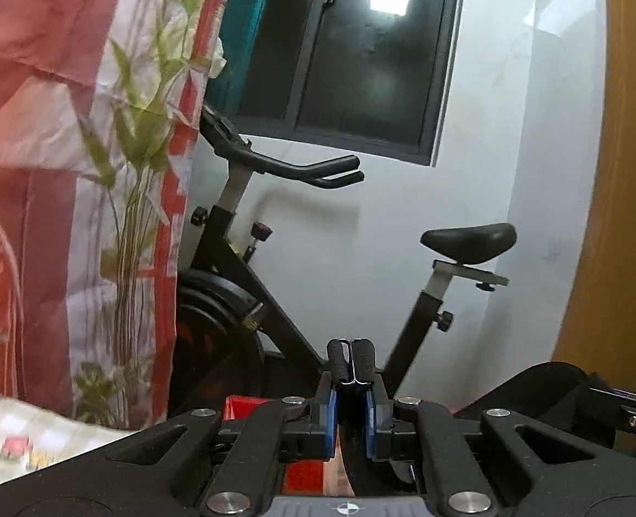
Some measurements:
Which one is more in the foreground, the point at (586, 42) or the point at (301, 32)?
the point at (586, 42)

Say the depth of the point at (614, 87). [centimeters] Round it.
61cm

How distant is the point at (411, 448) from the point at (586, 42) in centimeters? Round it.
107cm

